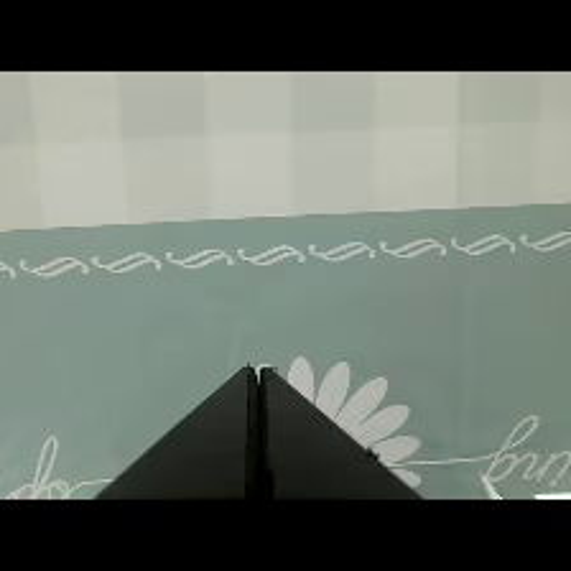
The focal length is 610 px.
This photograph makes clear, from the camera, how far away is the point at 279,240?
30.1 cm

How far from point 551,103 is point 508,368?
133 mm

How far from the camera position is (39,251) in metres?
0.297

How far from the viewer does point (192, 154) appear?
0.291m

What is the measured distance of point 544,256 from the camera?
12.11 inches

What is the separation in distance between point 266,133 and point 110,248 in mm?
93

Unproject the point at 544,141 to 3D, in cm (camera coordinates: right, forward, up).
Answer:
(13.4, 29.6, 7.4)

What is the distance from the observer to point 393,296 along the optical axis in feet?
1.015

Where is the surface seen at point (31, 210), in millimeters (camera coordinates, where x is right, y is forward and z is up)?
(-112, 293, 41)

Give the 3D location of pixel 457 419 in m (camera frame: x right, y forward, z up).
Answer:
(0.101, 0.324, -0.066)

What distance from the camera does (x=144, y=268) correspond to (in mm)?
301

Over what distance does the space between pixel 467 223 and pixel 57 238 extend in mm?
201

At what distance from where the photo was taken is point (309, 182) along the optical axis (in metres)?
0.296

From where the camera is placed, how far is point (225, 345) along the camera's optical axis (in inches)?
12.25

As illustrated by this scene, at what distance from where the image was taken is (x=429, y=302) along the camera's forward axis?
1.019 ft

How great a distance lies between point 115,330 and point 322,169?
12.9 cm

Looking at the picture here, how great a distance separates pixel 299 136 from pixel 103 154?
0.306 feet

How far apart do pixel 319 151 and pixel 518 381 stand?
15.9cm
